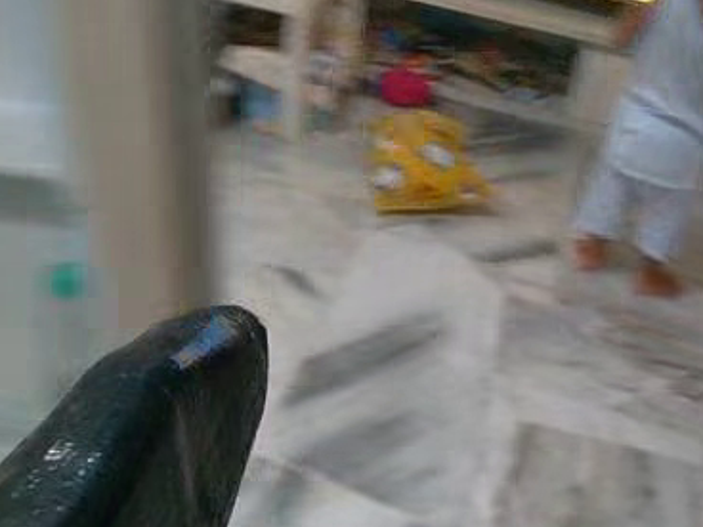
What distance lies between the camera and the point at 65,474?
0.212 ft

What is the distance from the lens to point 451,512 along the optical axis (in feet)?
3.541

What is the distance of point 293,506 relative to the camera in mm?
1073

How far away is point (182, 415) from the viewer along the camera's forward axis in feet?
0.248

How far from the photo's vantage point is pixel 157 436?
7.1 cm

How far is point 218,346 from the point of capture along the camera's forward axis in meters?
0.087
